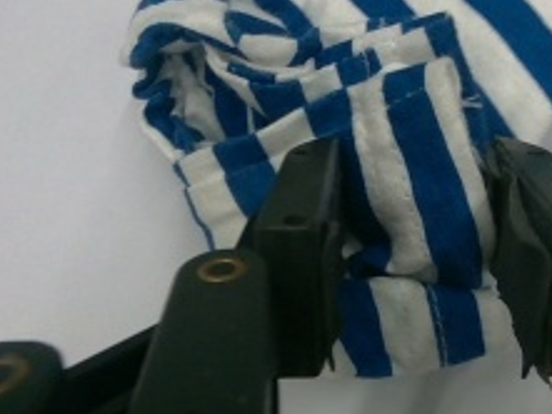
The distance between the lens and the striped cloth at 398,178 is 9 cm.
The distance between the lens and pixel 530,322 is 8 cm.
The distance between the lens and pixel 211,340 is 6 cm.
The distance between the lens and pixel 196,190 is 11 cm.
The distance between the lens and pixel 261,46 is 11 cm.
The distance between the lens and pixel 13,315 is 14 cm.
